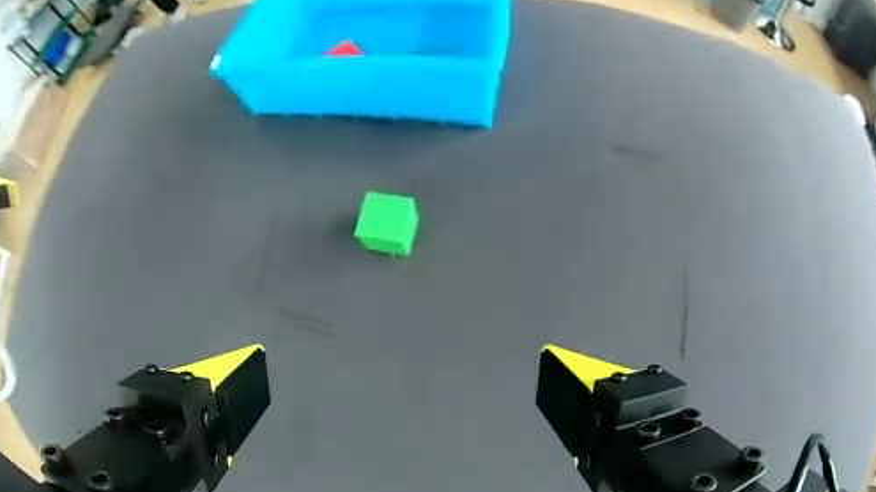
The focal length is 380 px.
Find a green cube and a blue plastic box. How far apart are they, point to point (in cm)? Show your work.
Green cube: pixel (390, 216), depth ≈ 22.9 cm
Blue plastic box: pixel (422, 9), depth ≈ 33.0 cm
Gap across the image ≈ 21.0 cm
Depth gap = 33.0 - 22.9 = 10.1 cm
Total distance = sqrt(gap across the image^2 + depth gap^2) = sqrt(21.0^2 + 10.1^2) = 23.3 cm
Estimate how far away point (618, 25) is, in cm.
29.4
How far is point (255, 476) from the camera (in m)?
0.205
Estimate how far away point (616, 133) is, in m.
0.254
